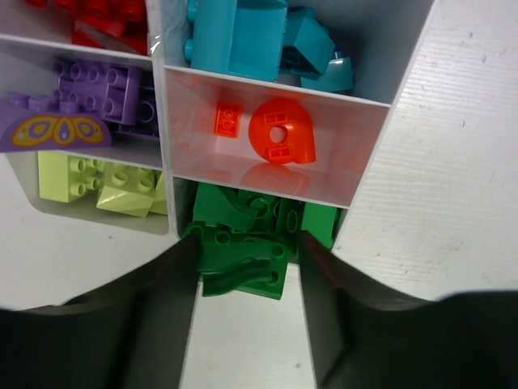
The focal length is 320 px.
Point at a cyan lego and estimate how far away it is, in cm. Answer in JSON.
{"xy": [238, 34], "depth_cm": 13.2}
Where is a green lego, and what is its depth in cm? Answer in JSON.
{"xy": [67, 177], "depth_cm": 19.5}
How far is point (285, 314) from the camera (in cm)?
28.3
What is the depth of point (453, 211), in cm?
24.6
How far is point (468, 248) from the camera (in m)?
0.25
